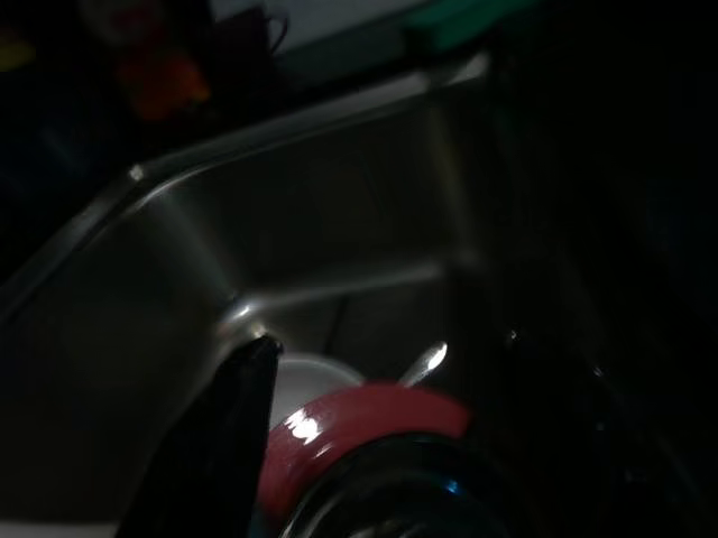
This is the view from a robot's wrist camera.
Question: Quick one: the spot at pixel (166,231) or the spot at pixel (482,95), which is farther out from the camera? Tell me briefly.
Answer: The spot at pixel (166,231) is more distant.

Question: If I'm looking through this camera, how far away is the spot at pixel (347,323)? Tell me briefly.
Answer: Maybe 46.4 cm.

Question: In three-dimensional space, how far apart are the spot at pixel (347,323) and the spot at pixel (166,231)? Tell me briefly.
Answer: 20.9 cm or so.

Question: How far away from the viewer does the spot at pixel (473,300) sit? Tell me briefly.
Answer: About 43.3 cm from the camera.

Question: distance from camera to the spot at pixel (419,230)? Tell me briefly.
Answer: 46.9 cm.

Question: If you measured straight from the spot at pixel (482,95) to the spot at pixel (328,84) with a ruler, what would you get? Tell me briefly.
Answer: They're about 14.6 cm apart.

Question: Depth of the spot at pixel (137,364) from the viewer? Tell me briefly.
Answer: Maybe 42.0 cm.

